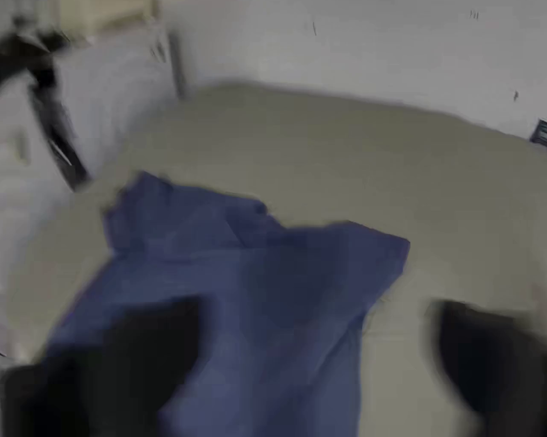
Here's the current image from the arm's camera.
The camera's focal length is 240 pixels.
Question: Could you tell me how far apart the spot at [132, 201] and the shirt at pixel [248, 307] really are (meters)?
Answer: 0.338 meters.

Question: In this picture, how far from the camera is the shirt at pixel [248, 307] (meters)?
Answer: 0.317 meters.

Question: distance from the spot at [129, 178] to the spot at [418, 136] (meters)?
Answer: 0.824 meters.

